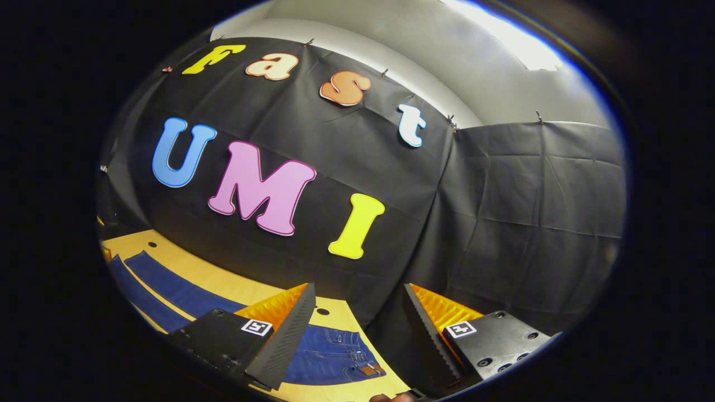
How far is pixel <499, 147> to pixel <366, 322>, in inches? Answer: About 50.5 in, straight-line.
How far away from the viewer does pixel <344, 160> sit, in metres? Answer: It's 0.672 m away.
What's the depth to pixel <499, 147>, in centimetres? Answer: Looks like 64.6 cm.
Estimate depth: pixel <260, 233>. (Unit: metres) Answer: Roughly 0.580 m from the viewpoint.
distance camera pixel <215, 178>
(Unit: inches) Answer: Roughly 19.8 in.
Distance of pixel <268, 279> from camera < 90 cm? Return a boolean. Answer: true
